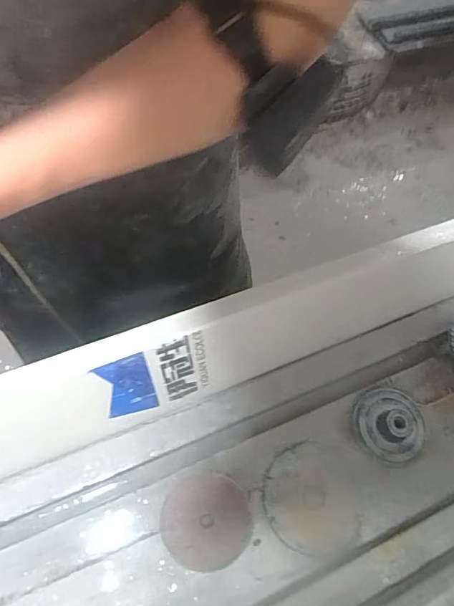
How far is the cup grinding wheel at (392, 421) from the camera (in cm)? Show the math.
Edges: (388, 387), (388, 464)
Real size ≈ 8.0 cm
Apparent size = 464 - 387 = 77 px
Focal length ≈ 430 px
Distance from the camera = focal length · real size / apparent size = 430 · 8.0 / 77 = 44.7 cm
